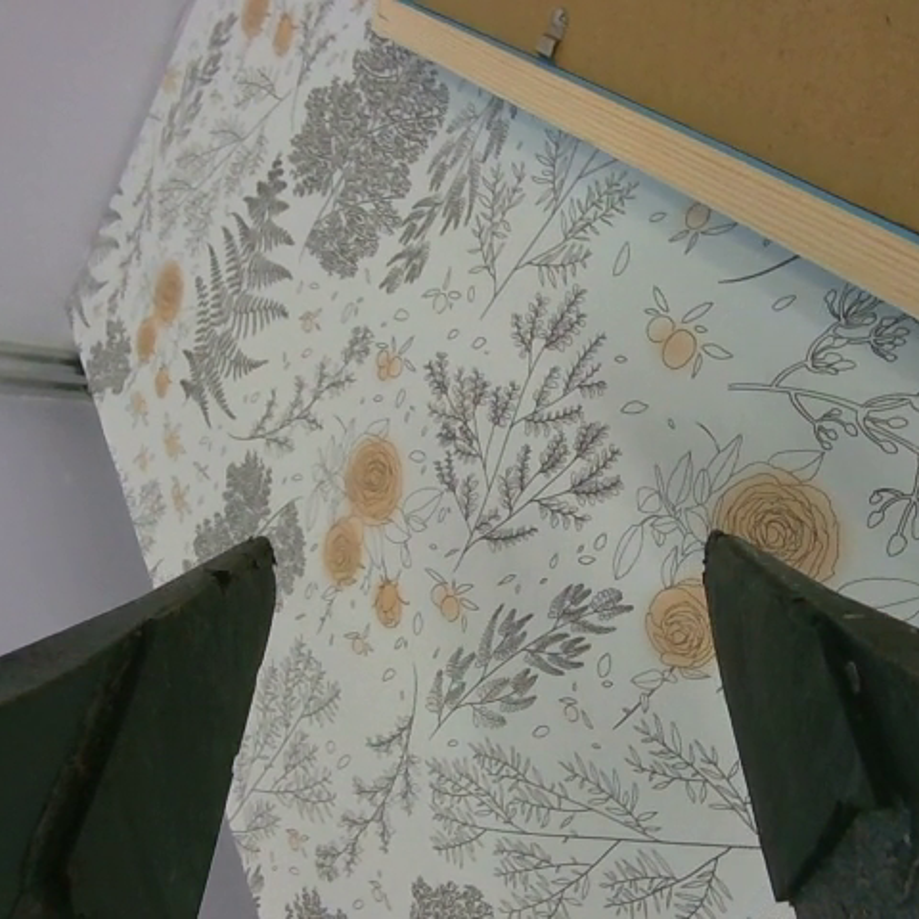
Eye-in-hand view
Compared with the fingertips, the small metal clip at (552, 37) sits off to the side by 2.2 centimetres to the right.
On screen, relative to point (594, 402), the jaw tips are lower.
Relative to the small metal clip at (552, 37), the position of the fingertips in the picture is lower.
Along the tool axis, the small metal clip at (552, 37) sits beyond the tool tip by 20.2 centimetres.
